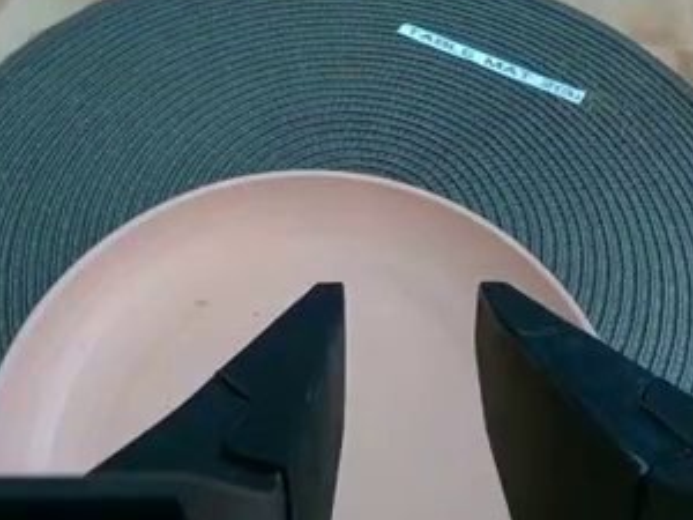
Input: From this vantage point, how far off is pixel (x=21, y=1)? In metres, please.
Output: I'd say 0.37 metres.
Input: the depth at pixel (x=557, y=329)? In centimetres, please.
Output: The camera is 9 centimetres from pixel (x=557, y=329).
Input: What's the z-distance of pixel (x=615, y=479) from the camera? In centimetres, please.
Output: The depth is 6 centimetres.
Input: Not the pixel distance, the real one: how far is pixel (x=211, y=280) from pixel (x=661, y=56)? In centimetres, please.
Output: 26 centimetres
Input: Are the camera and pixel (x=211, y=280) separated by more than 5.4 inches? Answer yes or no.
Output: yes
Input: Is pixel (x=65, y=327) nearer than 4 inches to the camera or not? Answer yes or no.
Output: no
